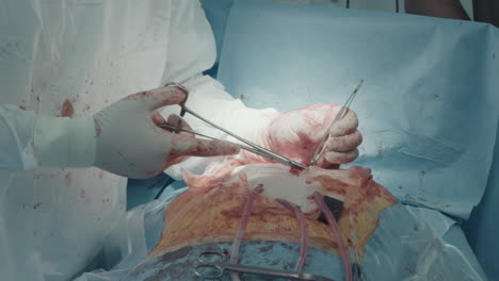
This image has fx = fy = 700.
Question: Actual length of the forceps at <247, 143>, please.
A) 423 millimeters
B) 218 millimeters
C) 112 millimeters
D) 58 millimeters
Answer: B)

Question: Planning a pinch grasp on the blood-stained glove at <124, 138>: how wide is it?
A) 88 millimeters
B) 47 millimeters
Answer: A)

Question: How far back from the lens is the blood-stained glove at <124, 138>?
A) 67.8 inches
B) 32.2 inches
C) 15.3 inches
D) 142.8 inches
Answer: B)

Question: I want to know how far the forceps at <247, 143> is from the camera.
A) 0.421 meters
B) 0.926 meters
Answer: B)

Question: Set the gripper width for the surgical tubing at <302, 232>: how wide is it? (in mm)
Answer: 9 millimeters

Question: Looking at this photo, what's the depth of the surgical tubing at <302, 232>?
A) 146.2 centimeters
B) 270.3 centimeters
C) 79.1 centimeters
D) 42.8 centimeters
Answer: C)

